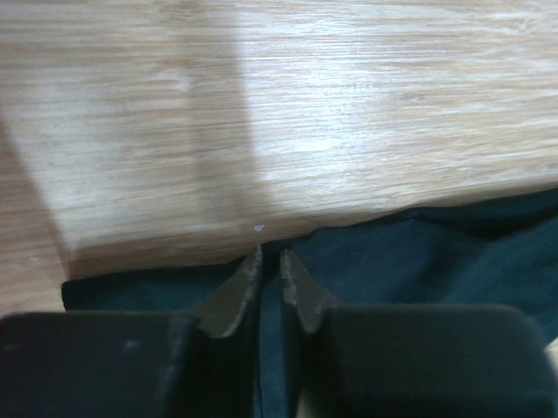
> how far away is the spot at pixel (235, 190) from the camera in this shot
(Unit: centimetres) Return JSON.
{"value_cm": 15.1}
> the depth at the spot at pixel (147, 198)? (Unit: centimetres) Return JSON.
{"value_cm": 14.1}
> Figure out whether the spot at pixel (126, 166) or the spot at pixel (205, 212) is nearer the camera. Return JSON.
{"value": "spot at pixel (126, 166)"}
> Please report the distance between the lens and the spot at pixel (440, 65). (Unit: centimetres) Return JSON.
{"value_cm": 14.7}
> Find the depth of the spot at pixel (185, 230). (Unit: centimetres) Return JSON.
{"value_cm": 15.5}
